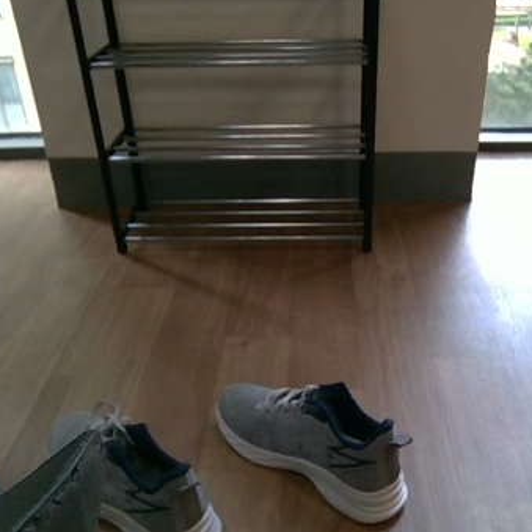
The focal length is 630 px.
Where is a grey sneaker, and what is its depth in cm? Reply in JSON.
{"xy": [311, 430], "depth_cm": 68.3}
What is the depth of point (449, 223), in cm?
133.0
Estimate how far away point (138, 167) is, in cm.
137.5
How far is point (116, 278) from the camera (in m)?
1.146
